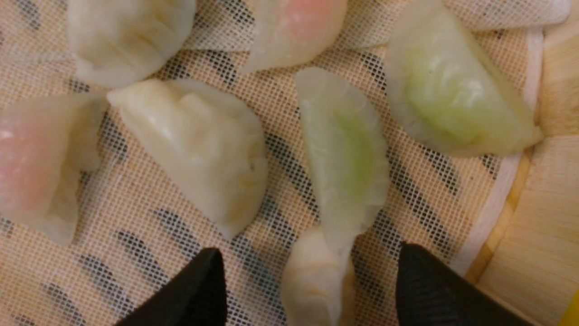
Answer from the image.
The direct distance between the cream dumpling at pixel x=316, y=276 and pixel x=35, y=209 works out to 86 mm.
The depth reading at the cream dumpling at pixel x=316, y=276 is 118 mm.
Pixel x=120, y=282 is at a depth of 130 mm.
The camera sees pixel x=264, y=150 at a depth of 128 mm.
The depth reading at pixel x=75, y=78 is 125 mm.
